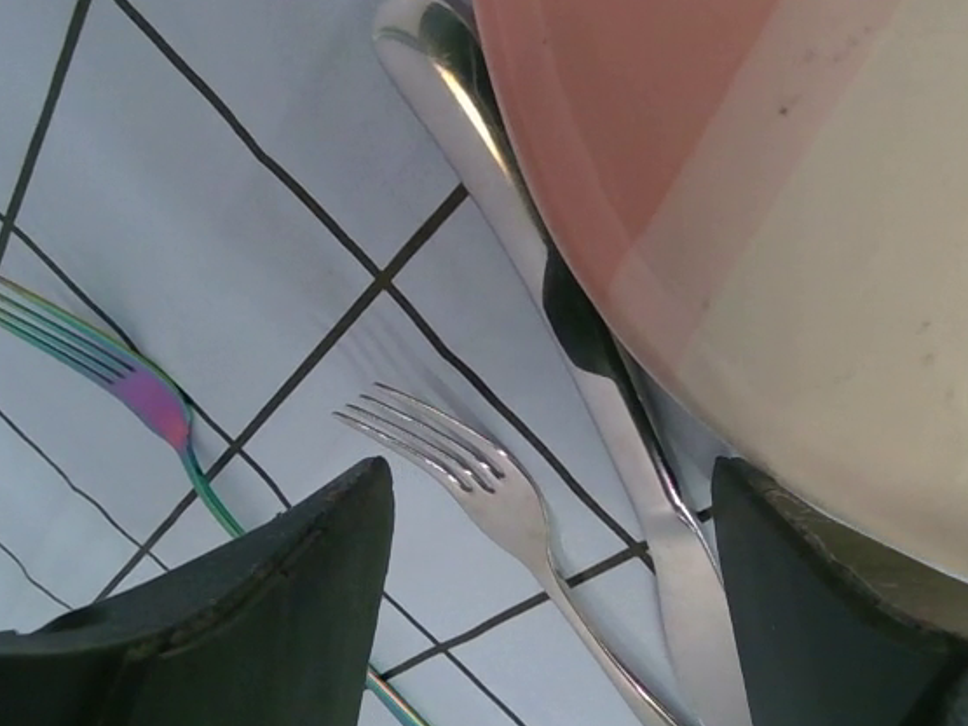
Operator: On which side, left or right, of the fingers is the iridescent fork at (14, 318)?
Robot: I'd say left.
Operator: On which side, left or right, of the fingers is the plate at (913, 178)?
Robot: I'd say right.
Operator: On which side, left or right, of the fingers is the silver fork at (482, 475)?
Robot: I'd say left.
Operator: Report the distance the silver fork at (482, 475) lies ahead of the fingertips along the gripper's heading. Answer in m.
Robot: Around 0.015 metres to go.
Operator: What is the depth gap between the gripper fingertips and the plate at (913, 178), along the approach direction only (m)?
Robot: 0.009 metres from the fingertips.
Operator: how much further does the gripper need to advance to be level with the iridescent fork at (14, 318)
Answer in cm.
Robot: Still 5.3 centimetres.
